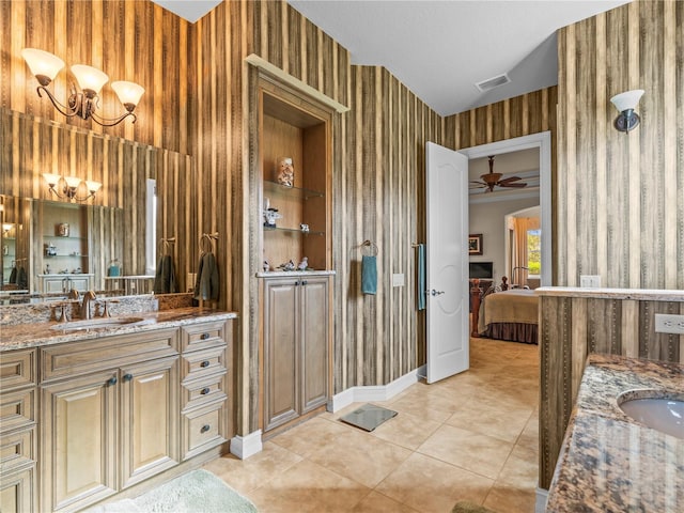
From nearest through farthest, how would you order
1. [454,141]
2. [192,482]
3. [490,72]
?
[192,482]
[490,72]
[454,141]

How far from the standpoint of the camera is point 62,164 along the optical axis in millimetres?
2113

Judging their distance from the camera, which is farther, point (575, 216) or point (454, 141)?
point (454, 141)

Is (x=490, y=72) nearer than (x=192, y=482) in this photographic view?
No

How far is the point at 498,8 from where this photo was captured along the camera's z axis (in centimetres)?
248

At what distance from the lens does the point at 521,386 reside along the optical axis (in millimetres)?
3605

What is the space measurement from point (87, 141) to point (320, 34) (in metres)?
1.82

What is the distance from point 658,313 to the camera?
4.98ft

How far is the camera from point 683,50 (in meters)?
2.12

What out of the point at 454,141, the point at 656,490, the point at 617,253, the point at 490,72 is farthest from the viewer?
the point at 454,141

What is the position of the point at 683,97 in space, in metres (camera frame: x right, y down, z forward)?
(1.99, -0.93, 2.10)

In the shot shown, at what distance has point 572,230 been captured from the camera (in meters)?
2.38

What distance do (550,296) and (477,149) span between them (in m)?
2.76

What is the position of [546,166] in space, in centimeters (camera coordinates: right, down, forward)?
(202, -89, 355)

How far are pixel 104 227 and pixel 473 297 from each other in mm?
5864

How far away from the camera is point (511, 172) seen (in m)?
6.61

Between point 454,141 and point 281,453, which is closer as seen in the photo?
point 281,453

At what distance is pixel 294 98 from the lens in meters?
2.65

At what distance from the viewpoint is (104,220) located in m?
2.29

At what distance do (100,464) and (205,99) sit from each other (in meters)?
2.31

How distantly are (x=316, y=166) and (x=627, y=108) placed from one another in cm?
211

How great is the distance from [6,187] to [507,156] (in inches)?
249

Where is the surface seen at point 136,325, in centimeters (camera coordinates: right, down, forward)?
(-108, 36, 189)
